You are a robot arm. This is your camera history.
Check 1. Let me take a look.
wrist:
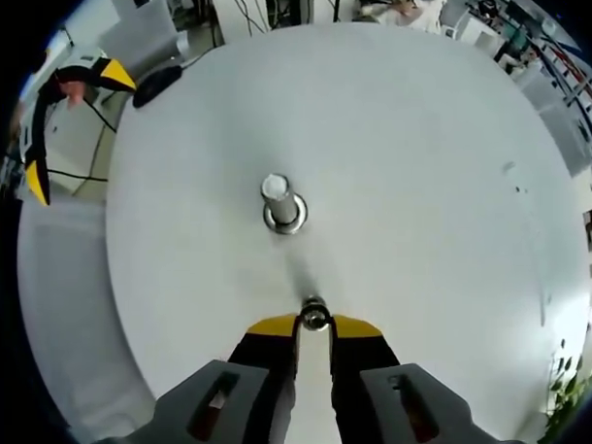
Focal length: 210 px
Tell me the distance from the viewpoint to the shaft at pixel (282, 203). About 4.9 in
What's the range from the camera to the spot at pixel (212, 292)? About 6.7 in
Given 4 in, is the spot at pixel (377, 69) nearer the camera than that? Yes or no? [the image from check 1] No
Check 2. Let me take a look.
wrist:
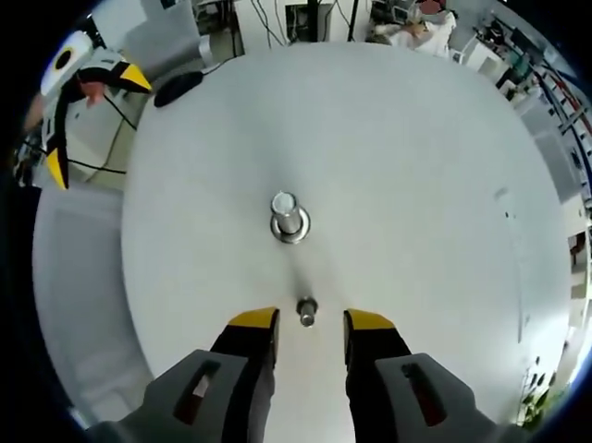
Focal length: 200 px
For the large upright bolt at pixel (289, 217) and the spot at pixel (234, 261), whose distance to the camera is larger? The spot at pixel (234, 261)
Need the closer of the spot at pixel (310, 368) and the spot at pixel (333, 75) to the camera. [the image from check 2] The spot at pixel (310, 368)
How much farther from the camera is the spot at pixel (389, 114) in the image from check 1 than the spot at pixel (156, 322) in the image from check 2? 1.7 in
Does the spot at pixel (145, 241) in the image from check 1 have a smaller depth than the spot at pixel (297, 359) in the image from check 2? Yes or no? No
